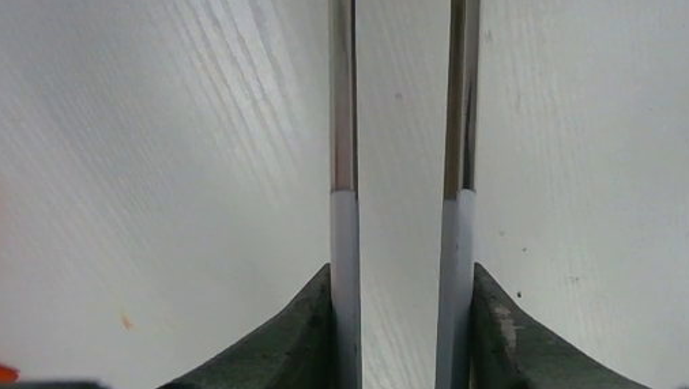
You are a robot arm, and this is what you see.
range to point x=106, y=316: 28.6 centimetres.
3D dist point x=639, y=207 to point x=106, y=316: 25.9 centimetres.
point x=293, y=45/point x=639, y=207 closer to camera: Point x=293, y=45.
